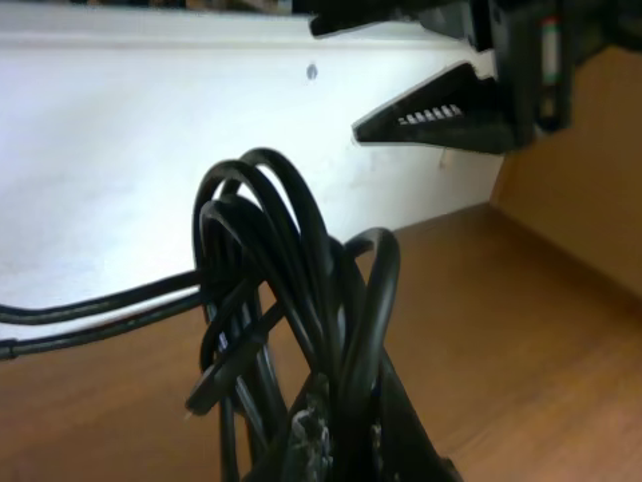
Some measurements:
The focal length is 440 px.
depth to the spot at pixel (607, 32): 17cm
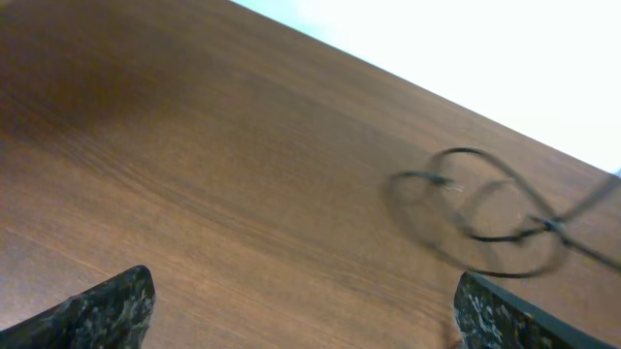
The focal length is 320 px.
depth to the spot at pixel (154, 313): 35cm
